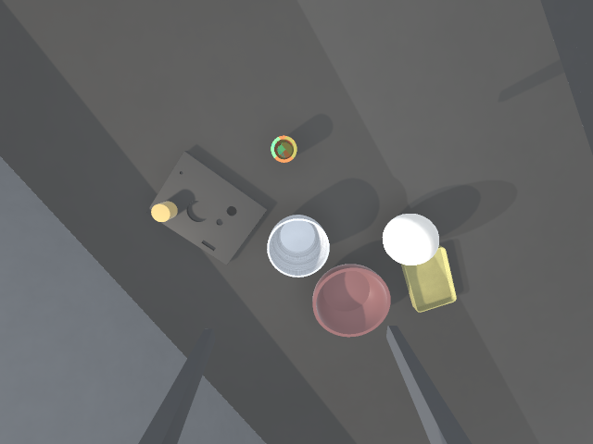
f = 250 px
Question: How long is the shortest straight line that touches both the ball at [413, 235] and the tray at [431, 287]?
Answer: 10 mm

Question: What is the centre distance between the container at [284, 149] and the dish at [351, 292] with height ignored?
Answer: 221 mm

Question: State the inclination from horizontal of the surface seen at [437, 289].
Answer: 0 deg

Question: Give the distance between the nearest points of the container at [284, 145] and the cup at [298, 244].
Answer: 65 mm

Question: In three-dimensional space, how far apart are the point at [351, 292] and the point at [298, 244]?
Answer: 110 mm

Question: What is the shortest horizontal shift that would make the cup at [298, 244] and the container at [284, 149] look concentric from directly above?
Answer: 117 mm

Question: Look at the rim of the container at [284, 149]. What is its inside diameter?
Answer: 23 mm

